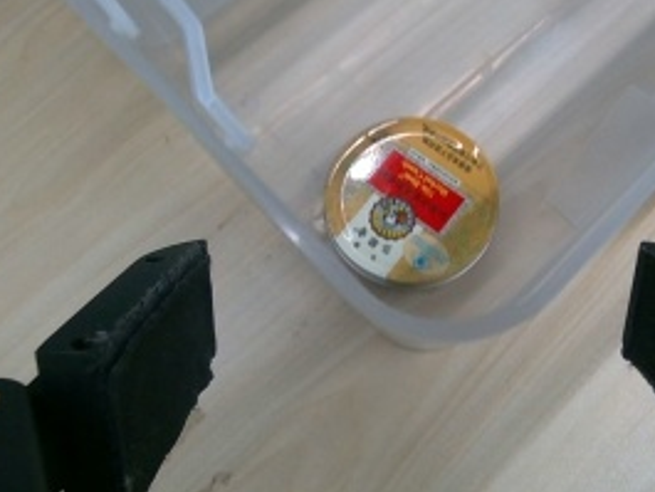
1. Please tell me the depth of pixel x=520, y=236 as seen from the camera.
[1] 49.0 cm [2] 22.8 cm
2
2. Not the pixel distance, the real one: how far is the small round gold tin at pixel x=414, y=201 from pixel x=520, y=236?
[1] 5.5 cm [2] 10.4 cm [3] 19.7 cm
1
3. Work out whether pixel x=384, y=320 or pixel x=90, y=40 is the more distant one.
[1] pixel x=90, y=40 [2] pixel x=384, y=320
1
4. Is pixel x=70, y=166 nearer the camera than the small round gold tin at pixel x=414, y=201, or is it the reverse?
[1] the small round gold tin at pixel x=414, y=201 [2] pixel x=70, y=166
1
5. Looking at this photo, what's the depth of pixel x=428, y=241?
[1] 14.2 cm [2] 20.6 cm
2
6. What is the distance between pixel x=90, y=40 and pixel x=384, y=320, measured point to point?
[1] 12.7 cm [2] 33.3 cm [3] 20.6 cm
3
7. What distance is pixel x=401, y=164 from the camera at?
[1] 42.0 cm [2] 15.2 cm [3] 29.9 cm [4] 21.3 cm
4
